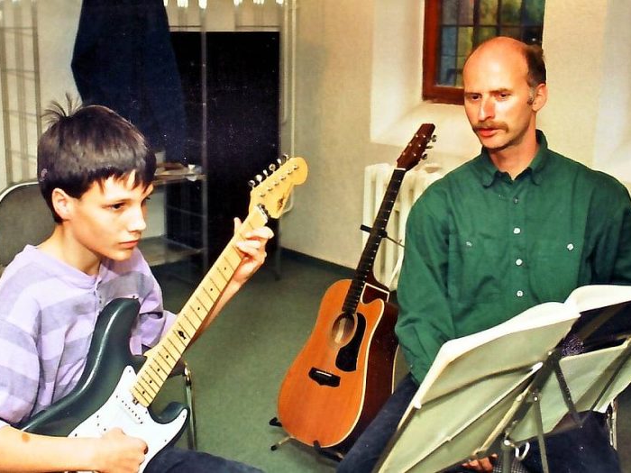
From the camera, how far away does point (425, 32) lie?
12.6ft

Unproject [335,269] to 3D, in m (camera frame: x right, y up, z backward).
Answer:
(0.10, -0.16, -4.09)

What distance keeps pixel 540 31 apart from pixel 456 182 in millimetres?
1598

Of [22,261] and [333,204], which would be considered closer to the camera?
[22,261]

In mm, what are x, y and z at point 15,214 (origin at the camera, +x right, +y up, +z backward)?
(-783, 57, -2215)

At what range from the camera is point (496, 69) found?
190 centimetres

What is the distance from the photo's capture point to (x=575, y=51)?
9.90 feet

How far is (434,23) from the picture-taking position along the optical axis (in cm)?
381

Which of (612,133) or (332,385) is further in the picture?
(612,133)

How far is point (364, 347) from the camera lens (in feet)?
7.99

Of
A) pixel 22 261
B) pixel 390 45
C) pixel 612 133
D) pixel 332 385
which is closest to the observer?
pixel 22 261

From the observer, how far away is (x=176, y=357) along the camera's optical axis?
61.5 inches

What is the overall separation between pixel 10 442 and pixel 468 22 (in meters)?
2.88

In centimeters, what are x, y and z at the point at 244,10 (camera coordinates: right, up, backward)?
(-30, 97, -369)

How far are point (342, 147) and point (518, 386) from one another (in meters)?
2.66

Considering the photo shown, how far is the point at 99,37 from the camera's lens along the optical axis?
10.6 ft

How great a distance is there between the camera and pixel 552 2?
3060 millimetres

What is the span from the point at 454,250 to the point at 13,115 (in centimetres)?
207

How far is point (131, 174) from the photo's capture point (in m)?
1.47

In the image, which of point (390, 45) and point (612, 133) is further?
point (390, 45)

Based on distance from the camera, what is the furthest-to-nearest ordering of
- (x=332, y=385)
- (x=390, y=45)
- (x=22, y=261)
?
(x=390, y=45) > (x=332, y=385) > (x=22, y=261)

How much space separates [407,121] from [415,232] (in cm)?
188

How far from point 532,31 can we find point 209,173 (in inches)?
56.1
